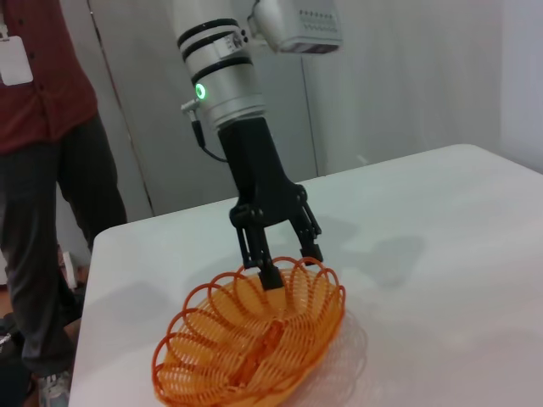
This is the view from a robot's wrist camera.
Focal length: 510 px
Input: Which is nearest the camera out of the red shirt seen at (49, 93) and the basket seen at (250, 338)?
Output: the basket
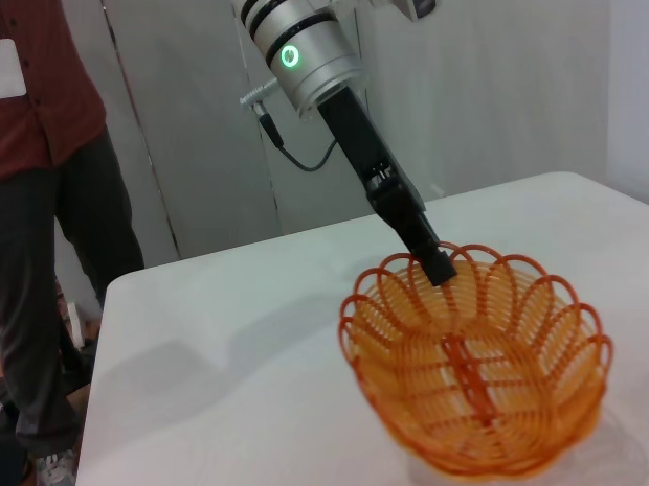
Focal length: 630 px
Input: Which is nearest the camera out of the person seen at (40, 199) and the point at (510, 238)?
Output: the point at (510, 238)
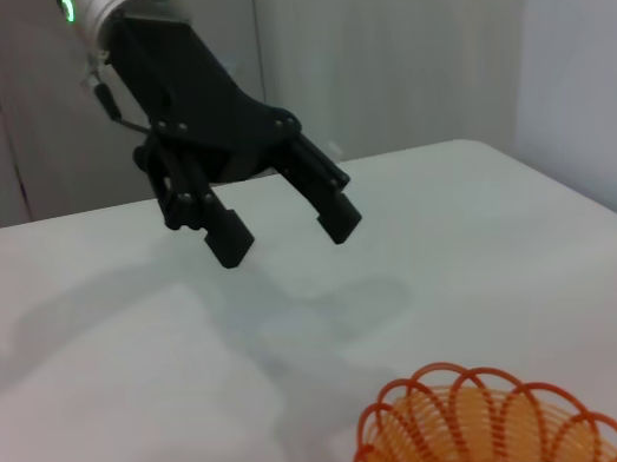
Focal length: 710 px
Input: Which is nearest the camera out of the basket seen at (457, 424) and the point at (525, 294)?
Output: the basket seen at (457, 424)
